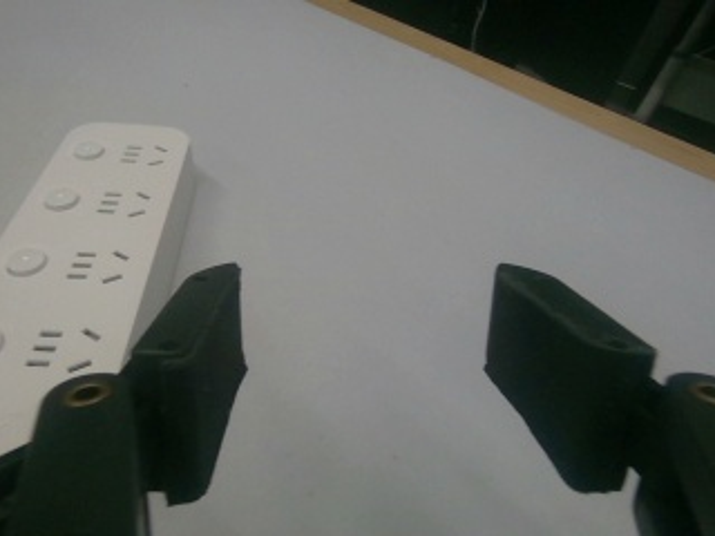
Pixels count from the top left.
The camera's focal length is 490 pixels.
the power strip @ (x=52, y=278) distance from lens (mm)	186
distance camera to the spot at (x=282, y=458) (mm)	185
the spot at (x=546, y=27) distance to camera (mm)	1754
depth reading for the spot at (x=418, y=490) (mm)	187
